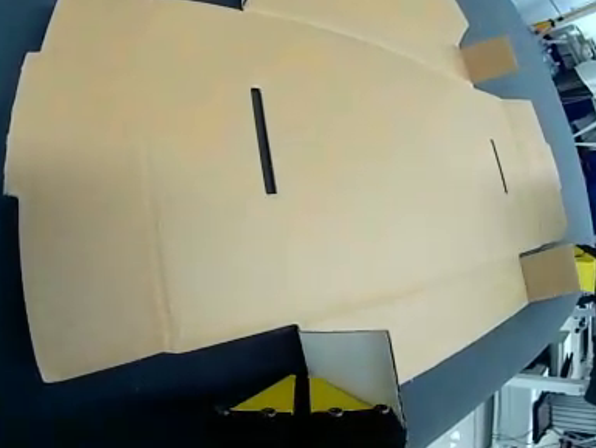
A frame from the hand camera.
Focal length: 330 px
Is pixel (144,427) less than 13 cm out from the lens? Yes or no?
Yes
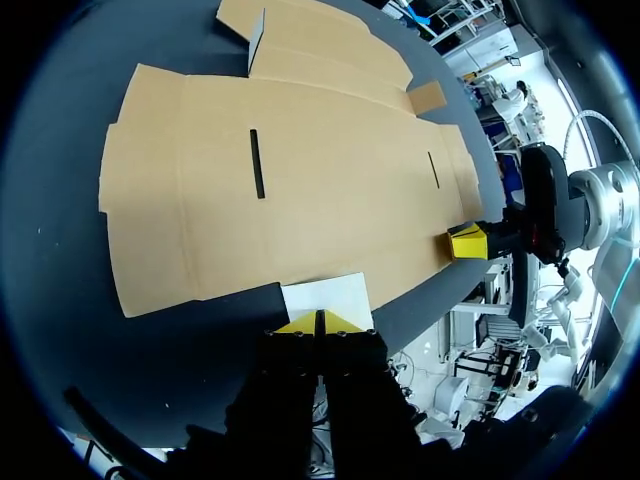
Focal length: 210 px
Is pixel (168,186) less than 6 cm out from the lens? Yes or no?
No
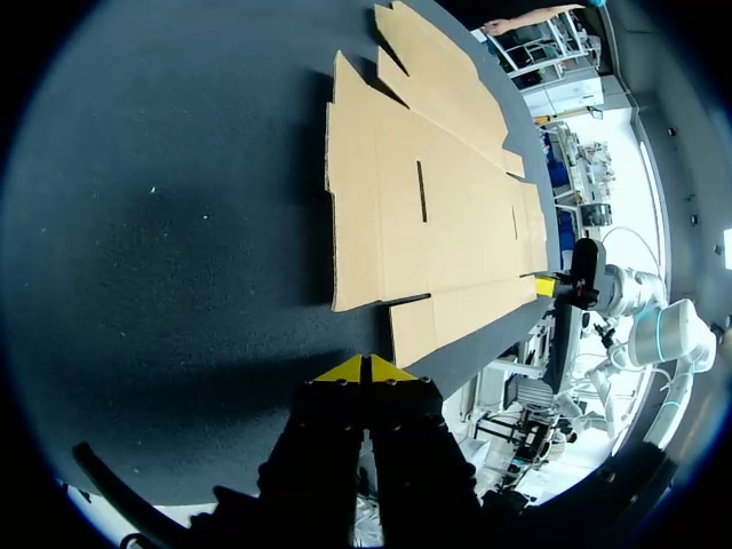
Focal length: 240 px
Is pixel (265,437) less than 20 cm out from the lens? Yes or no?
Yes
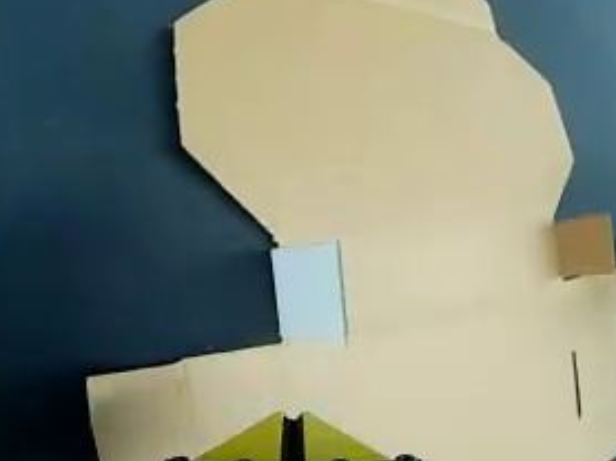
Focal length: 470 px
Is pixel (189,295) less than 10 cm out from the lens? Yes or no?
No
